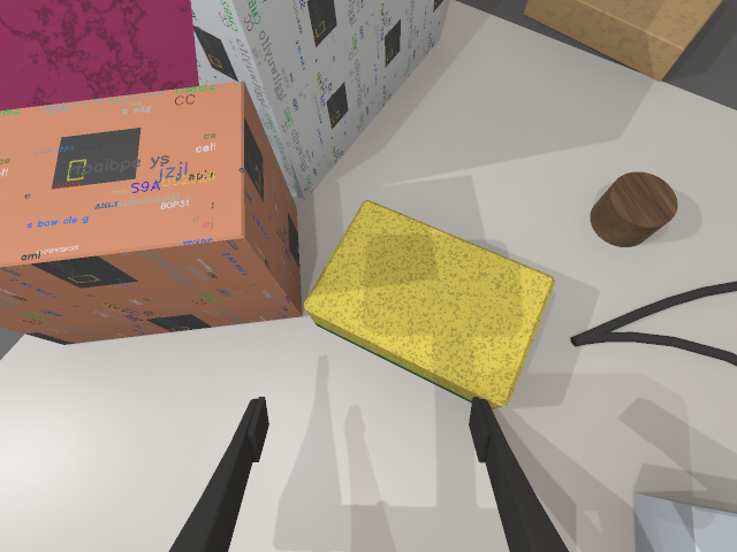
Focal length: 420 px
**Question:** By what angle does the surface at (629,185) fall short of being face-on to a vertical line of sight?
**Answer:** about 0 deg

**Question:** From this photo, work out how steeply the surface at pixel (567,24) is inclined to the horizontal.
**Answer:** about 90 deg

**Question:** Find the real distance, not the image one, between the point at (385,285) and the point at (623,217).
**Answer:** about 0.12 m

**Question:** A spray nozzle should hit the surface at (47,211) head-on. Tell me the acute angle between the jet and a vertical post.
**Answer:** about 0 deg

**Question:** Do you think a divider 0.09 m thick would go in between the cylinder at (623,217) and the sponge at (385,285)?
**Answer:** no

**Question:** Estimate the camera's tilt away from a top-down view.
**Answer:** about 21 deg

